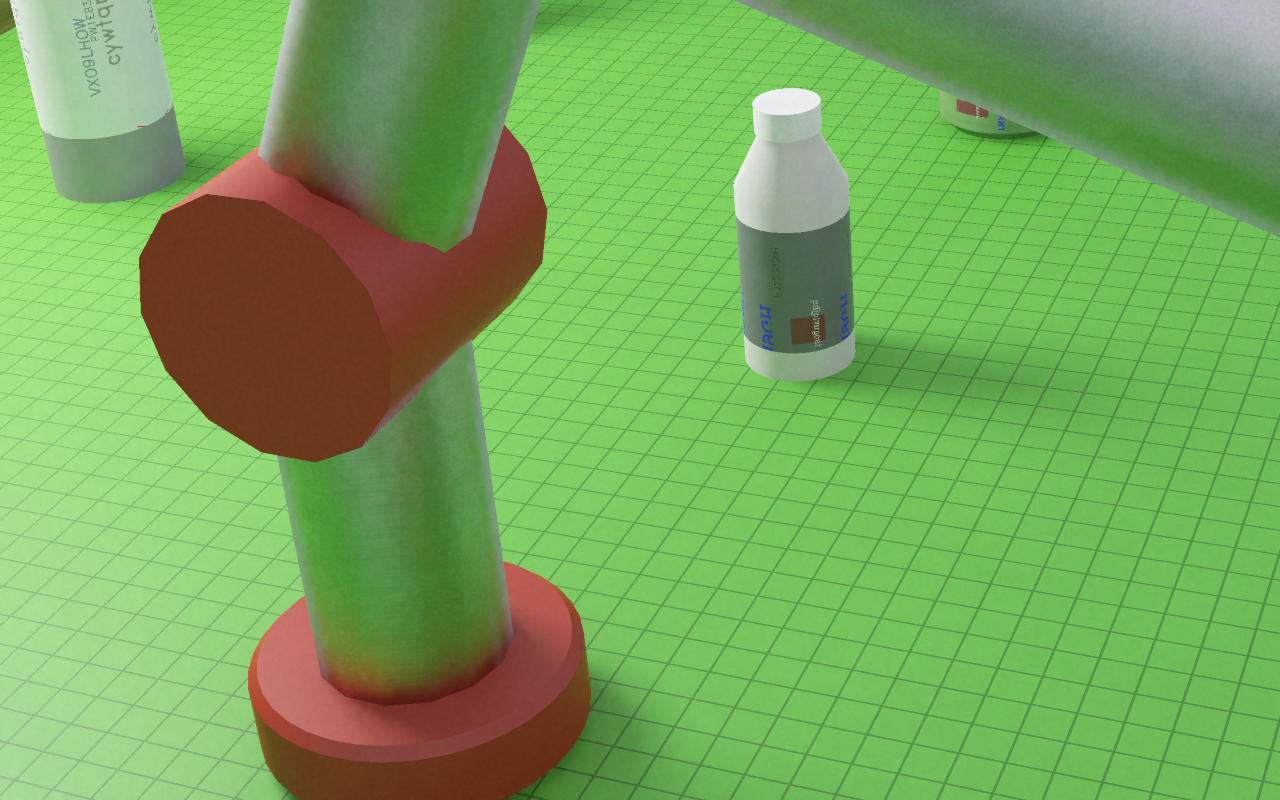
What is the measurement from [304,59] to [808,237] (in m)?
0.37

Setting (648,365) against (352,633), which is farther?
(648,365)

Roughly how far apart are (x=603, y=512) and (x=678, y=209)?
0.29 metres

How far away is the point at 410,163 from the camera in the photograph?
647mm

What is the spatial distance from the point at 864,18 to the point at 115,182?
78.9 centimetres

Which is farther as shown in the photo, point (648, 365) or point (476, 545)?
point (648, 365)

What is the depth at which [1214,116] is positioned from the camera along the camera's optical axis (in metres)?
0.49

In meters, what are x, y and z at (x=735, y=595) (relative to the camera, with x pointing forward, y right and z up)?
(0.861, 0.038, -0.078)

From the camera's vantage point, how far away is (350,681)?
0.76m

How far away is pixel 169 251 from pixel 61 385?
16.10 inches

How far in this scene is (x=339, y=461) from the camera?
2.333 feet

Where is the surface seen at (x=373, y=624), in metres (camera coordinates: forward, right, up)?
(0.744, -0.091, -0.077)

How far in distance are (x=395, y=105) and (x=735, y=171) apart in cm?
59.0

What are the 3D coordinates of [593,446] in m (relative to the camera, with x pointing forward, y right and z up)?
(0.968, -0.021, -0.021)

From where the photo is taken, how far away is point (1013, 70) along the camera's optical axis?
51.6 cm

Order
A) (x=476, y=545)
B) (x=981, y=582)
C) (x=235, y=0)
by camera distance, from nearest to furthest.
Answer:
(x=476, y=545) → (x=981, y=582) → (x=235, y=0)

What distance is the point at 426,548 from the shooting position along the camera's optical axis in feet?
2.40

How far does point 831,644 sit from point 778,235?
8.48 inches

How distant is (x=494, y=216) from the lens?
70.5cm

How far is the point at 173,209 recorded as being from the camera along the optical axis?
0.67m

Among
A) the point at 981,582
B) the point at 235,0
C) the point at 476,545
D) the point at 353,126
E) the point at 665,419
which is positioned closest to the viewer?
the point at 353,126

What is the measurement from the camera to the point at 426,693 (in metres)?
0.76

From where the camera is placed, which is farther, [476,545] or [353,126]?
[476,545]
